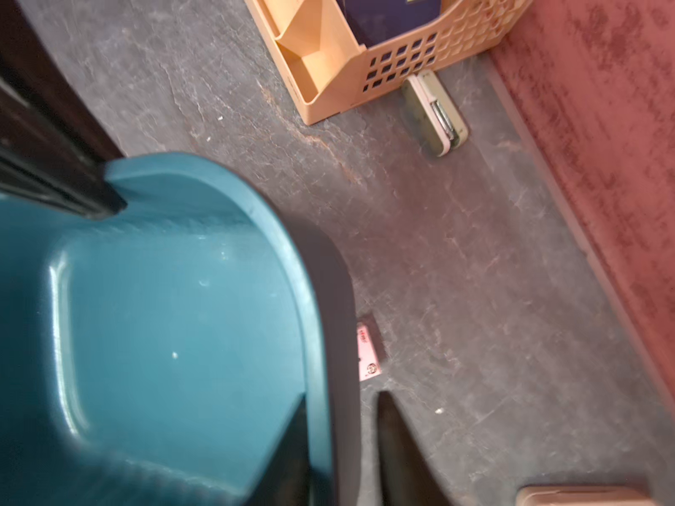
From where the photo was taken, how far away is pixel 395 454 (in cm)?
6.8

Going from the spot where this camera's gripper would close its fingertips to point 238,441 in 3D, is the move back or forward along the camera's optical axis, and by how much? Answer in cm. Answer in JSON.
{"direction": "forward", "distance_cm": 5.4}

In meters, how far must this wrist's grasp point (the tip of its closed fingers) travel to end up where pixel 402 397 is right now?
0.276

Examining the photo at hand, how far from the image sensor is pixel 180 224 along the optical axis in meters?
0.149

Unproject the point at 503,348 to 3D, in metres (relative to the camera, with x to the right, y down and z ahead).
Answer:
(0.210, 0.113, 0.359)

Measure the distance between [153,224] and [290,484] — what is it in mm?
141

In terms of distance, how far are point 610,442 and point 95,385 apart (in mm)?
551

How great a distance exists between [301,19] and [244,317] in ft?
1.039

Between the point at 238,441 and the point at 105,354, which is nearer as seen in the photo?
the point at 238,441

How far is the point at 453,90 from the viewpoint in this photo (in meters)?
0.394

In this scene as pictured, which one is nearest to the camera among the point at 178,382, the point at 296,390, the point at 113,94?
the point at 296,390

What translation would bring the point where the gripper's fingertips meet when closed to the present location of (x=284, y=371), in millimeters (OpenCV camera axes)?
(-28, 5, 44)

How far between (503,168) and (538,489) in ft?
1.225

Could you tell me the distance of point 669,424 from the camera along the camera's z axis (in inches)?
14.66

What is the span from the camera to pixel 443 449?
13.27 inches

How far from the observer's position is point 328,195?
0.356 m

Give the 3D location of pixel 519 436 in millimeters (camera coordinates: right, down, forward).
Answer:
(224, 210, 349)

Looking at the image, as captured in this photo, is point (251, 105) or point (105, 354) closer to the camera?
point (105, 354)

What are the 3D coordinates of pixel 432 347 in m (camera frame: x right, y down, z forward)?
(0.117, 0.108, 0.349)

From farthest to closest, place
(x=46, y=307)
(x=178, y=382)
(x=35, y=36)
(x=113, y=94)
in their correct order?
(x=113, y=94) → (x=46, y=307) → (x=178, y=382) → (x=35, y=36)

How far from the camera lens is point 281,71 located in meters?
0.347

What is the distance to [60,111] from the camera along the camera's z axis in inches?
2.97

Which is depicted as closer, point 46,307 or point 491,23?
point 46,307

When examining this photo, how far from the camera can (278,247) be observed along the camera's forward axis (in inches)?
2.70

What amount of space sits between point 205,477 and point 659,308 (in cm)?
54.2

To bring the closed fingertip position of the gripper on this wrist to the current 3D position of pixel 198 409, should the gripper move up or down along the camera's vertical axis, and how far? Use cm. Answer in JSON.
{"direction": "down", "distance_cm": 3.0}

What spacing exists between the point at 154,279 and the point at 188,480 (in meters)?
0.106
